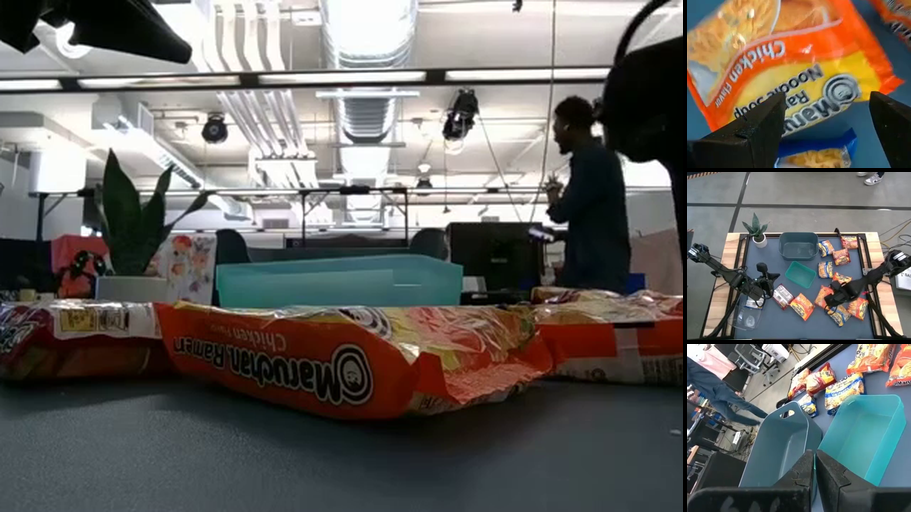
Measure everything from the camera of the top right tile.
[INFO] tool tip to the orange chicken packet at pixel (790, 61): 1.4 in.
